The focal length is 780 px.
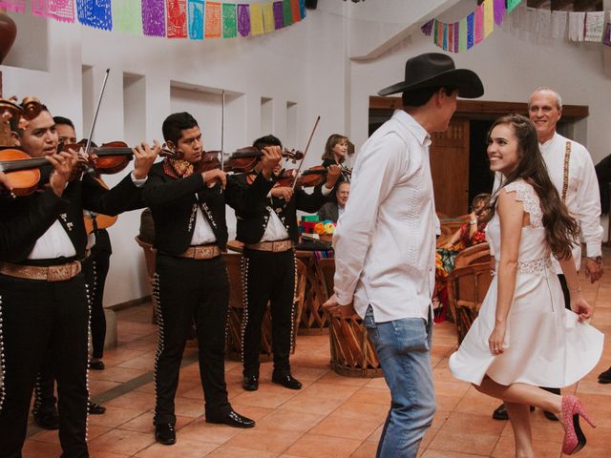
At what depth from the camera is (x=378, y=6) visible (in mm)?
9891

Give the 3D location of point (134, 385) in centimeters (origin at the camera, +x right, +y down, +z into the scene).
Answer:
(-100, 91, 452)

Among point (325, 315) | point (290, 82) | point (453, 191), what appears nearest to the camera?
point (325, 315)

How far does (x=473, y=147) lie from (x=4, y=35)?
366 inches

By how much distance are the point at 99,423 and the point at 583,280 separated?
649 centimetres

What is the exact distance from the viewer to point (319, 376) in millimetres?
4719

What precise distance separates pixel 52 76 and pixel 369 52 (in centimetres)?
556

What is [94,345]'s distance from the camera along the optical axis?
197 inches

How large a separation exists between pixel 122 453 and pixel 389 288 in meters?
1.72

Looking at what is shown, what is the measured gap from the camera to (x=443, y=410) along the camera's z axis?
13.2 feet

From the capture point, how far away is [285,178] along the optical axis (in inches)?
181

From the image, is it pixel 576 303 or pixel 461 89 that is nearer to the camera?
pixel 461 89

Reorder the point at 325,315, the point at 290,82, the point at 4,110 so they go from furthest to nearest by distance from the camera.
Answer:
the point at 290,82
the point at 325,315
the point at 4,110

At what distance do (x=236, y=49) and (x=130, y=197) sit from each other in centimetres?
525

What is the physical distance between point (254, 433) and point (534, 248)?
1.59m

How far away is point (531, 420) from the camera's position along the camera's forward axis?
384 cm

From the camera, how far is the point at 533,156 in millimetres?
3045

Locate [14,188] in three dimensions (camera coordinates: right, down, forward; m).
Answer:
(-0.98, -0.14, 2.62)

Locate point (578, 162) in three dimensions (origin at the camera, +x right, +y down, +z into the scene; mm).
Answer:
(1296, -315, 3703)

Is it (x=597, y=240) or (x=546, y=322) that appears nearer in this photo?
(x=546, y=322)

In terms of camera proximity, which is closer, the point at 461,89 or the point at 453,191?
the point at 461,89

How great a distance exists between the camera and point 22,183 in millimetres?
2645

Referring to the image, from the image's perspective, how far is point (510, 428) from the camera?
3725mm
